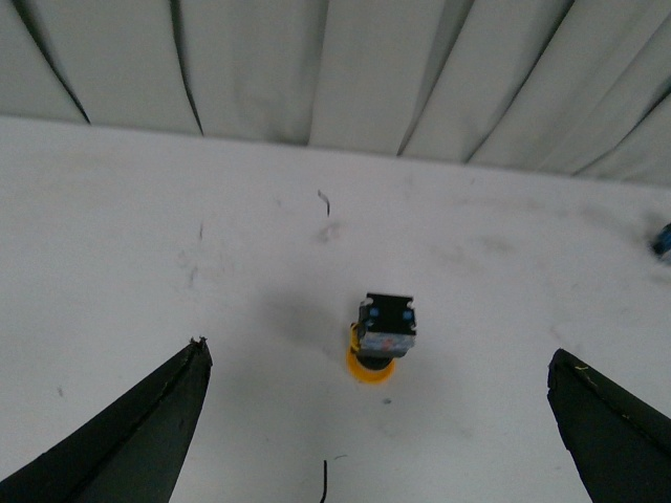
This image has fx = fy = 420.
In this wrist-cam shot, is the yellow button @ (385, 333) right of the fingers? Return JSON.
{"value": true}

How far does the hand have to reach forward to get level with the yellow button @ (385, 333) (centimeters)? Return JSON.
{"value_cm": 13}

